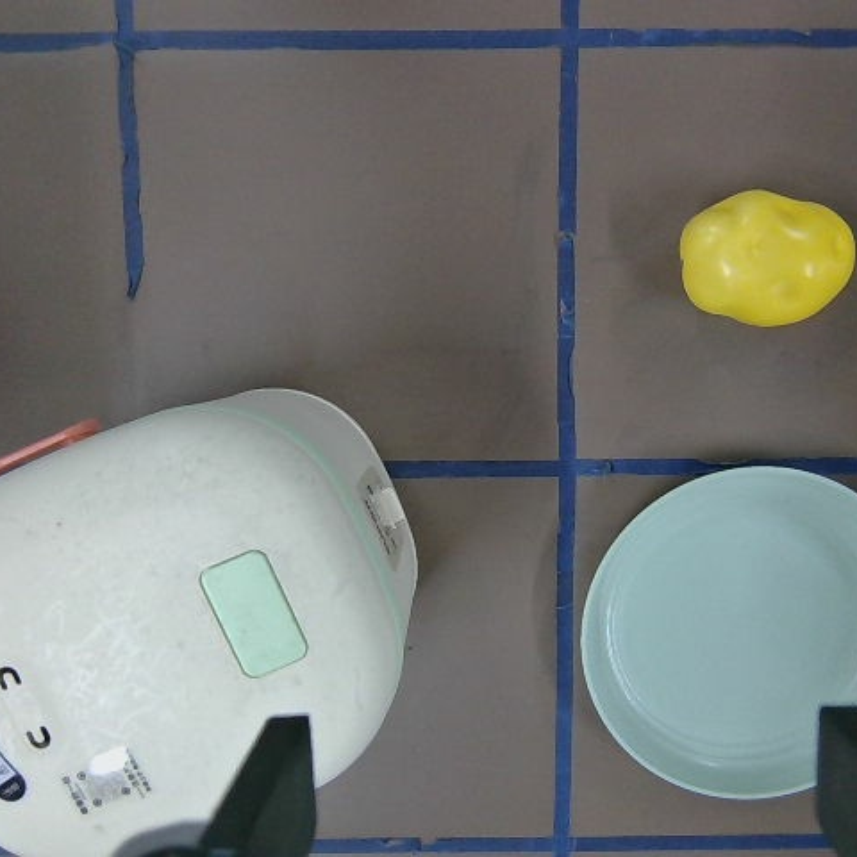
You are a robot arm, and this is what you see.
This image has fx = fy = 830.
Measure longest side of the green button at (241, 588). ~44 mm
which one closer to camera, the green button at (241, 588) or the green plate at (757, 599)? the green button
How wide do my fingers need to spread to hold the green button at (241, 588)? ~26 mm
